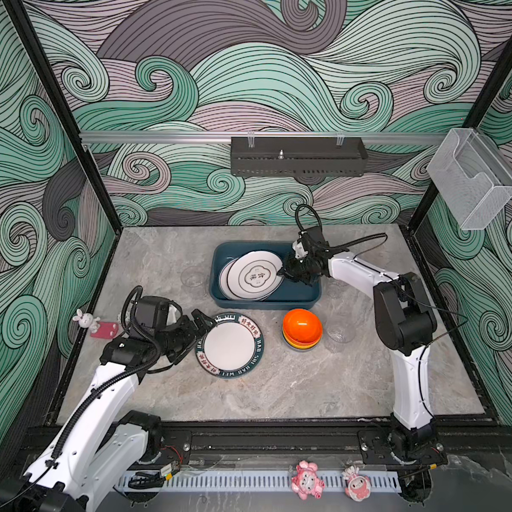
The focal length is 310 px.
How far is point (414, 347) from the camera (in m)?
0.589
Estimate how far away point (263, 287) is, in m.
1.002
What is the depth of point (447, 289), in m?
1.084
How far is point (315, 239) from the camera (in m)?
0.833
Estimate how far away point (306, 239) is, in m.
0.841
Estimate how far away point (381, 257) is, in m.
1.166
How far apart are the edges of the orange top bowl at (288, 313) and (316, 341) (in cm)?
10.9
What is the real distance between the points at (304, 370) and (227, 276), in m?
0.388
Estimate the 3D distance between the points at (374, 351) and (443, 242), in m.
0.502
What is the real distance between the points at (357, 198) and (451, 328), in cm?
55.0
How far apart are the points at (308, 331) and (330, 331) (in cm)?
9.0
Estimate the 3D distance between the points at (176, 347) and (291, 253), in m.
0.435
